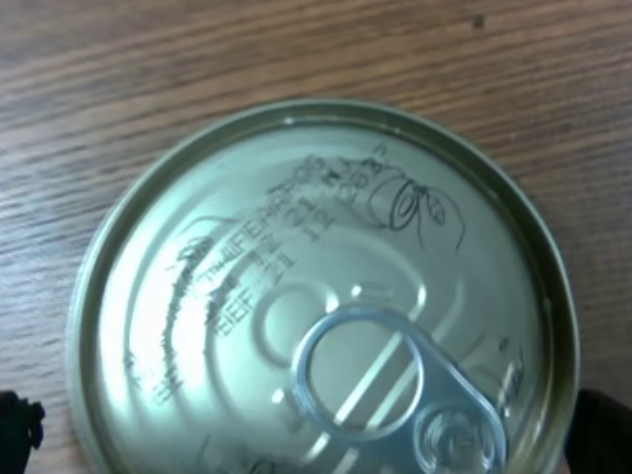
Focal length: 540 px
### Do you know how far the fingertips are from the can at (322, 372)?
1.6 cm.

